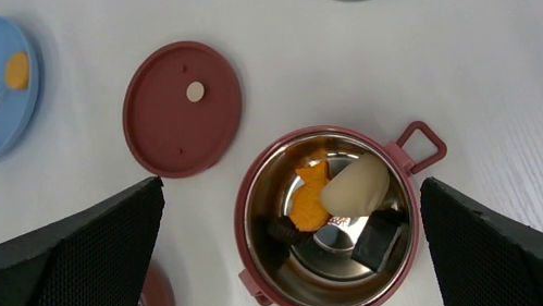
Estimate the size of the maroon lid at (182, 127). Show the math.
Physical size ≈ 14.3 cm
Edges: (182, 41), (182, 176)
Apparent size = 176 − 41 = 135 px
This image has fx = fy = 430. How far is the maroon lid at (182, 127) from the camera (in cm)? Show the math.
Distance from the camera = focal length × physical size / apparent size = 430 × 14.3 / 135 = 45.5 cm
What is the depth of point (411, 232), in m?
0.31
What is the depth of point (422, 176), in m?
0.36
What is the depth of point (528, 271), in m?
0.08
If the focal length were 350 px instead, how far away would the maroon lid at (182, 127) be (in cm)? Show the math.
Distance from the camera = focal length × physical size / apparent size = 350 × 14.3 / 135 = 37.1 cm
